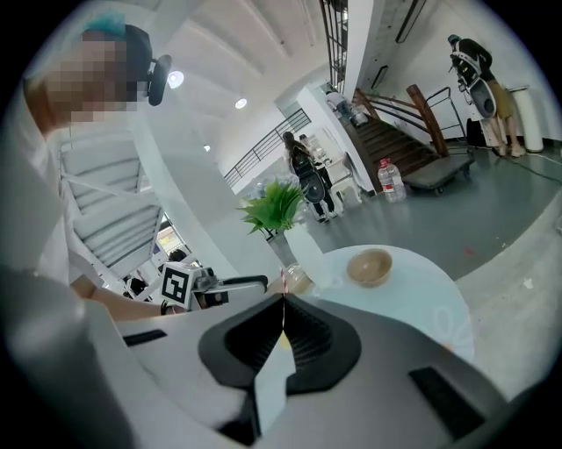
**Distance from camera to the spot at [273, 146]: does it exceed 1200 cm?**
No

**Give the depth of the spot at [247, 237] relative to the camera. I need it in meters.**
I'd say 0.582 m.

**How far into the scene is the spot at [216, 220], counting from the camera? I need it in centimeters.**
48.5 cm or so.

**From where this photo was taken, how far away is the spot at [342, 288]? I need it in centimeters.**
Maybe 33.1 cm.

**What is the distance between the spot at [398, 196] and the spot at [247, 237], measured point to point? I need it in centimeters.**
I get 168.0 cm.

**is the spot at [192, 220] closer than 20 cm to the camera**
No

